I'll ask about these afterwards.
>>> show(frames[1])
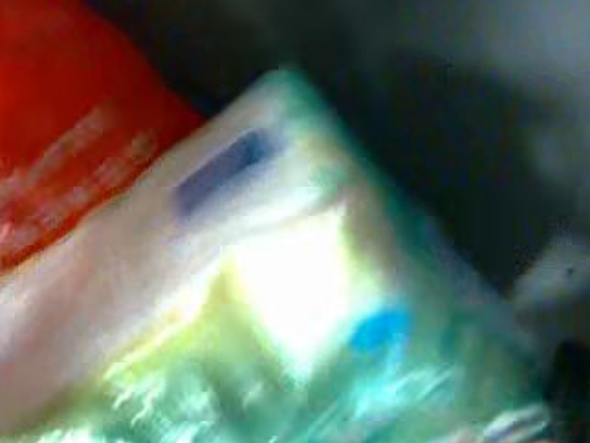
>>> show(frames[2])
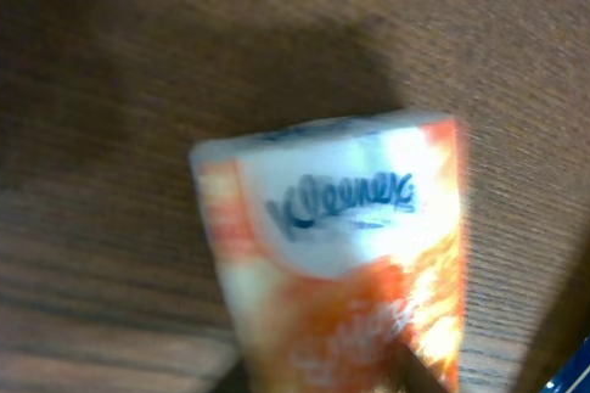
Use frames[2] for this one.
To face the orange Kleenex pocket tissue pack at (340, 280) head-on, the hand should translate 0.1 in right and 1.1 in up.
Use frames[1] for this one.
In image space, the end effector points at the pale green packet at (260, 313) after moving up.
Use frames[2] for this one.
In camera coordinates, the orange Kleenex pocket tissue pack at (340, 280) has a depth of 3.0 in.
